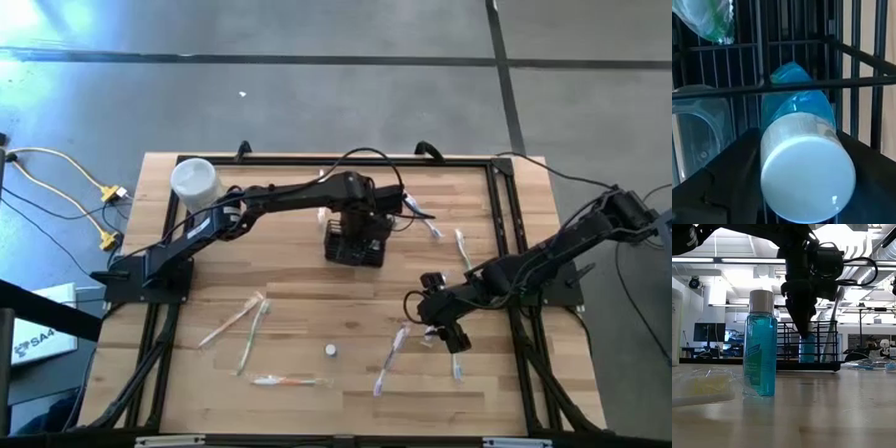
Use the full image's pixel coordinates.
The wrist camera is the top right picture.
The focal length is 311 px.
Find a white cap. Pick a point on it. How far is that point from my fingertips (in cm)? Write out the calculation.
Where the fingertips would meet: pixel (796, 148), depth ≈ 11.0 cm
White cap: pixel (805, 170), depth ≈ 7.6 cm
Ahead = object depth − fingertip depth = 7.6 − 11.0 = -3.4 cm
Right of the fingertips ≈ -0.1 cm
Down from the fingertips ≈ 0.0 cm
Distance = √(ahead² + right² + down²) = √((-3.4)² + (-0.1)² + 0.0²) = 3.4 cm
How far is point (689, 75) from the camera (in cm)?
16.7
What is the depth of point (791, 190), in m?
0.077
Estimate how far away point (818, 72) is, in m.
0.168
